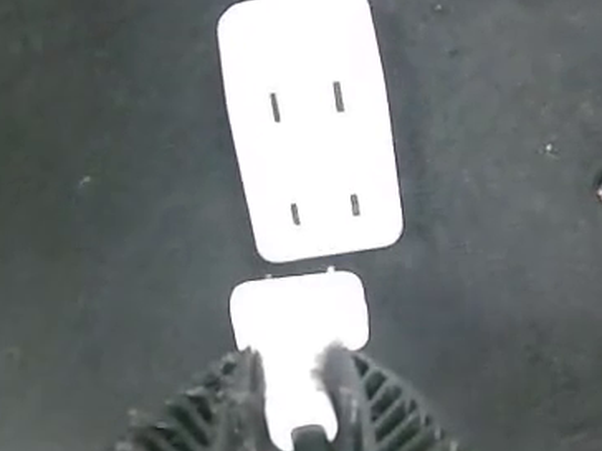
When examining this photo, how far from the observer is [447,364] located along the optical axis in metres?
0.178

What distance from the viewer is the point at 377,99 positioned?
6.02 inches

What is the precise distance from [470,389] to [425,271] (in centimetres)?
3.4

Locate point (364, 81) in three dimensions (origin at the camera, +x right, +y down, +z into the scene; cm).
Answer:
(1.3, -2.9, 15.2)

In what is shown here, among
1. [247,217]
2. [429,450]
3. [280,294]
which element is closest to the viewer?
[429,450]

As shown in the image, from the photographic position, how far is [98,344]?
178mm

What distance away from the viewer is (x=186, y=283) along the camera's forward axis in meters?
0.172

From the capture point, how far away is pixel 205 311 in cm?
17.4

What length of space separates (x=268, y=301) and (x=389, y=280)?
0.039 meters

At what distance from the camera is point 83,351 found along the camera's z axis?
0.179 meters

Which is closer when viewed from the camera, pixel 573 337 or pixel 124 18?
pixel 124 18

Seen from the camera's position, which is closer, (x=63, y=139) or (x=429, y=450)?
(x=429, y=450)

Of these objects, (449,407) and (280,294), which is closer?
(280,294)

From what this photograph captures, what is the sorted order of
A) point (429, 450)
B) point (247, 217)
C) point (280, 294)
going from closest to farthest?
point (429, 450), point (280, 294), point (247, 217)

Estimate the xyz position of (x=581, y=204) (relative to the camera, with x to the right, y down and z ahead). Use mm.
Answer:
(62, -5, 164)

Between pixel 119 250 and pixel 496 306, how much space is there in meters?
0.087

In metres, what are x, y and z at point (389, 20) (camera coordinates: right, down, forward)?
(0.018, -0.041, 0.152)

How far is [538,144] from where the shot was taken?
160 mm

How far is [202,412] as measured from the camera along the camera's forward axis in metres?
0.115

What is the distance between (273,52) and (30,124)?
54mm

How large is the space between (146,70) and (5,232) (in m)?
0.049

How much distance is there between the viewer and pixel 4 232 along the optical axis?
169 millimetres
